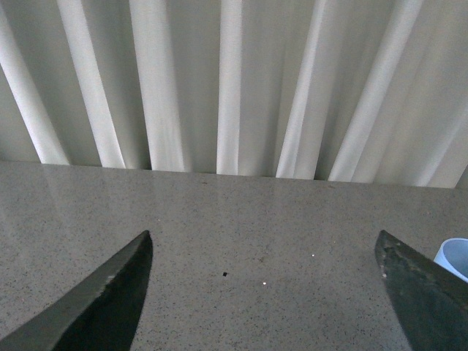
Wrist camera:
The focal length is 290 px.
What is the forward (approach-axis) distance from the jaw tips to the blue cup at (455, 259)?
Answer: About 7.5 inches along the axis.
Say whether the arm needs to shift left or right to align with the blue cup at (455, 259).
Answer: That's right.
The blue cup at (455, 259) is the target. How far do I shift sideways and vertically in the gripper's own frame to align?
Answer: Go 10.8 inches to the right and 7.9 inches down.
